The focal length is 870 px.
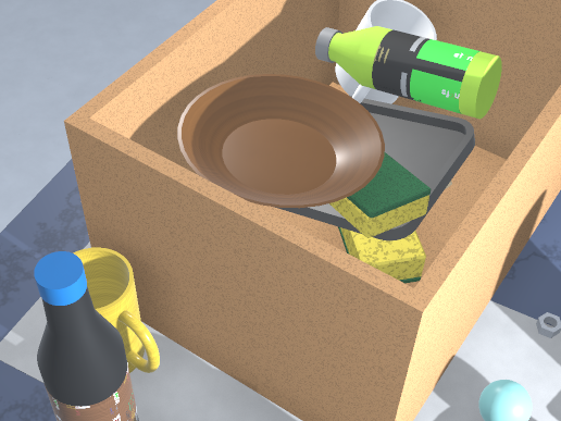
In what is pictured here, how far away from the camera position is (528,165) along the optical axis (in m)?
0.642

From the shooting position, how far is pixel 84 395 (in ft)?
1.943

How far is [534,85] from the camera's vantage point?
859mm

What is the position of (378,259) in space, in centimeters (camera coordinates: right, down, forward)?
(9.0, 4.5, 79.3)

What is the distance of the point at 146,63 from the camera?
2.262 ft

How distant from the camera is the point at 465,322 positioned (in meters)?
0.736

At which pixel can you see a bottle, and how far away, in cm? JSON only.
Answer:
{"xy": [415, 67], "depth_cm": 73.4}

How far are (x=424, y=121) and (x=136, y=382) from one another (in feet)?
1.167

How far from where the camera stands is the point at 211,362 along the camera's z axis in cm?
75.9

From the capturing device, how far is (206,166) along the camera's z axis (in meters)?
0.680

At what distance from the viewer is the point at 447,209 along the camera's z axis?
0.888 metres

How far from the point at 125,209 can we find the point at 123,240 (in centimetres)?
4.5

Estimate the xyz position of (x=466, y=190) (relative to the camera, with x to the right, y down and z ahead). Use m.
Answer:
(0.195, -0.020, 0.906)
